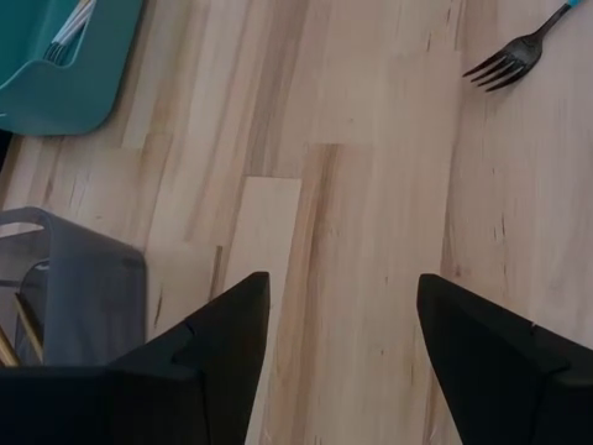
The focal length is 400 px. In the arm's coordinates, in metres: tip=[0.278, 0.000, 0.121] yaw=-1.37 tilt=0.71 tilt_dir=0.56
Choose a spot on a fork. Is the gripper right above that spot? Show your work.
Fork: at (510, 63)
Spot straight below the gripper: (399, 326)
Error right in the picture ≈ 0.078 m
Error up in the picture ≈ 0.149 m
Picture right, in the arm's axes = (cos(yaw), sin(yaw)) = (cos(-1.37), sin(-1.37)) = (0.199, -0.980)
Picture up, in the arm's axes = (-sin(yaw), cos(yaw)) = (0.980, 0.199)
Move = error right * picture right + error up * picture up = 0.078 * (0.199, -0.980) + 0.149 * (0.980, 0.199) = (0.162, -0.047) m
Goal = tip + move = (0.278, 0.000) + (0.162, -0.047) = (0.440, -0.047) m
Distance to move = sqrt(0.162^2 + (-0.047)^2) = 0.169 m
Lined up (within 0.02 m)? 0.169 >= 0.02, so no
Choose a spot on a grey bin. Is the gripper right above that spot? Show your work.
Grey bin: at (77, 272)
Spot straight below the gripper: (399, 326)
Error right in the picture ≈ -0.172 m
Error up in the picture ≈ 0.030 m
Picture right, in the arm's axes = (cos(yaw), sin(yaw)) = (cos(-1.37), sin(-1.37)) = (0.199, -0.980)
Picture up, in the arm's axes = (-sin(yaw), cos(yaw)) = (0.980, 0.199)
Move = error right * picture right + error up * picture up = -0.172 * (0.199, -0.980) + 0.030 * (0.980, 0.199) = (-0.005, 0.175) m
Goal = tip + move = (0.278, 0.000) + (-0.005, 0.175) = (0.273, 0.175) m
Distance to move = sqrt((-0.005)^2 + 0.175^2) = 0.175 m
Lined up (within 0.02 m)? 0.175 >= 0.02, so no
